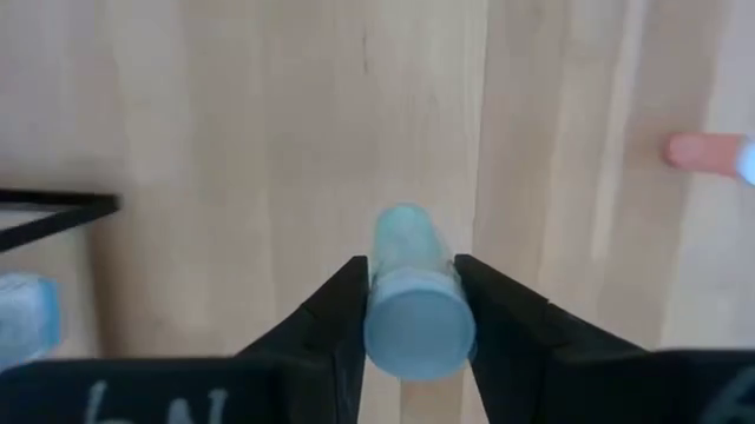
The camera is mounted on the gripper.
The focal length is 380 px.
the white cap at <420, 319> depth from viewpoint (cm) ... 8.2
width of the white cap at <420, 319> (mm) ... 24
